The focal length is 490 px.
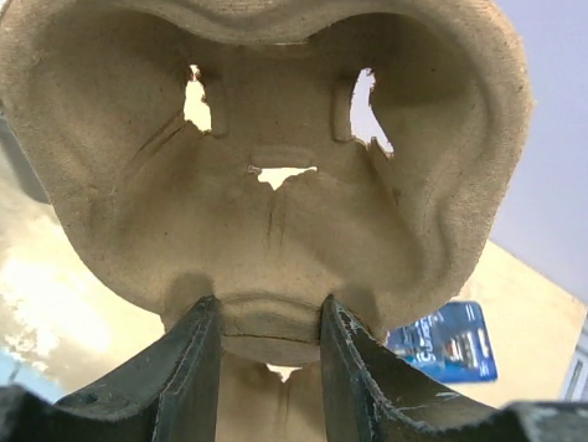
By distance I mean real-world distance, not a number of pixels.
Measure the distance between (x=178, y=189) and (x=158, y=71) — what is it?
0.116 feet

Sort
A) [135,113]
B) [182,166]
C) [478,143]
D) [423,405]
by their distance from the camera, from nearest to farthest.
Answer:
[423,405] → [478,143] → [135,113] → [182,166]

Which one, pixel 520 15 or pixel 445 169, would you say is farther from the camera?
pixel 520 15

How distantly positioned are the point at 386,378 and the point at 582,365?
0.702 metres

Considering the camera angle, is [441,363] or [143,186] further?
[441,363]

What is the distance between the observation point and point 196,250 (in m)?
0.145

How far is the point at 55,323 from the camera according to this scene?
1.725ft

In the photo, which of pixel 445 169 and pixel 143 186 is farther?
pixel 143 186

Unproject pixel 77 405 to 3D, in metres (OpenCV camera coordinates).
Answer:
(-0.031, 0.027, 0.068)

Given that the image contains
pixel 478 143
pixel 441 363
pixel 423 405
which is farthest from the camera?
pixel 441 363

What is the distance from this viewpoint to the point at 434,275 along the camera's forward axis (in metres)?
0.125

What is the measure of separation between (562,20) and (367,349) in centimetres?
49.0

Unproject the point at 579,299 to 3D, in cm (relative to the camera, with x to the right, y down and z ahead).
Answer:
(40.2, 11.1, 69.0)

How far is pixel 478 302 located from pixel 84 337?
0.494 metres

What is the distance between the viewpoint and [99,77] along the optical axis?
0.109 m

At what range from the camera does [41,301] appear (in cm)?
53.4

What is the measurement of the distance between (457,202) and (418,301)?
35 millimetres

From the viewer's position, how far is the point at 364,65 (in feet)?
0.412

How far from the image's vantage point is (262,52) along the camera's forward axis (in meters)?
0.128

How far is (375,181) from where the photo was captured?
0.459 ft

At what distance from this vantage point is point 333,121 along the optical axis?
0.140 meters

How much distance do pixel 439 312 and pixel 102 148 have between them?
578 mm

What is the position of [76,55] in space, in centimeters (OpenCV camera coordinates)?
(-4.4, -3.3, 9.8)
